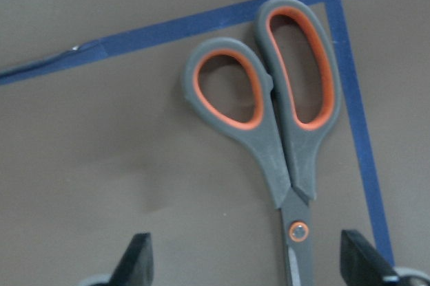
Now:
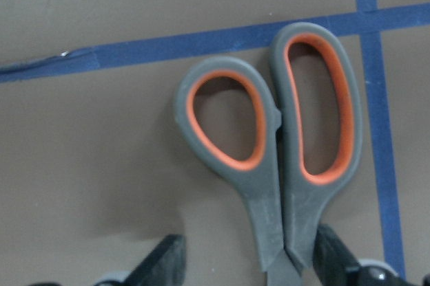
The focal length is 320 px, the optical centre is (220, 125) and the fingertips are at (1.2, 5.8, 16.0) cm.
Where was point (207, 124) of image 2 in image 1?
[211, 97]
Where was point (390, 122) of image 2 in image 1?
[356, 73]
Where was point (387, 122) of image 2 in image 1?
[354, 73]
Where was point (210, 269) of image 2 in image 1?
[222, 213]
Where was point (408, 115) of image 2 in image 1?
[370, 65]
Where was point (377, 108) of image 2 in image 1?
[344, 62]
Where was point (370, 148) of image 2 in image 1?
[343, 96]
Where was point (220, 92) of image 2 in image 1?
[218, 68]
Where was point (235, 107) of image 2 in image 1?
[232, 78]
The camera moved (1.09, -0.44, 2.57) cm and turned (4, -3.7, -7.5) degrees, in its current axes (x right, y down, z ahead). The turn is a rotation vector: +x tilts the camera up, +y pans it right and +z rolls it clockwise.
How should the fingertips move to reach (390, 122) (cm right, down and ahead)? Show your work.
Match in image 1: (356, 73)
Lens distortion: small
With the camera's turn undone = (356, 73) rotated by (-4, 3.7, 7.5) degrees = (384, 114)
Parallax in y = 114 − 122 = -8 px, too small to triangulate
Depth ≈ 15.1 cm
Right of the camera = (x − centre x) × depth ÷ focal length = (390 − 220) × 15.1 ÷ 320 = 8.0 cm
Down from the camera = (y − centre y) × depth ÷ focal length = (122 − 125) × 15.1 ÷ 320 = -0.1 cm
Offset = (right, down, depth) − fingertips = (8.0, -0.1, 15.1) − (1.2, 5.8, 16.0) = (6.8, -5.9, -0.9) cm
Between the fingers? no
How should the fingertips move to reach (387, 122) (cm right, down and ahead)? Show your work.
Match in image 1: (354, 73)
Lens distortion: small
With the camera's turn undone = (354, 73) rotated by (-4, 3.7, 7.5) degrees = (382, 114)
Parallax in y = 114 − 122 = -8 px, too small to triangulate
Depth ≈ 15.1 cm
Right of the camera = (x − centre x) × depth ÷ focal length = (387 − 220) × 15.1 ÷ 320 = 7.9 cm
Down from the camera = (y − centre y) × depth ÷ focal length = (122 − 125) × 15.1 ÷ 320 = -0.1 cm
Offset = (right, down, depth) − fingertips = (7.9, -0.1, 15.1) − (1.2, 5.8, 16.0) = (6.7, -5.9, -0.9) cm
Between the fingers? no
